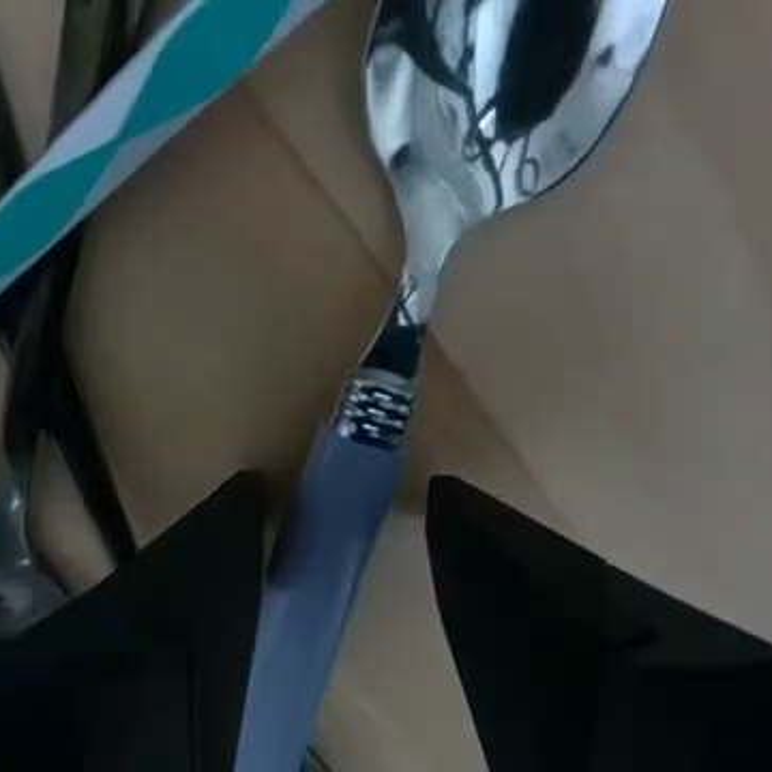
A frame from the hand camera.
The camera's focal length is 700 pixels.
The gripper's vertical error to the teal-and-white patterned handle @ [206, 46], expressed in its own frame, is six centimetres up.
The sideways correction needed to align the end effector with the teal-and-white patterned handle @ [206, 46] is two centimetres left.
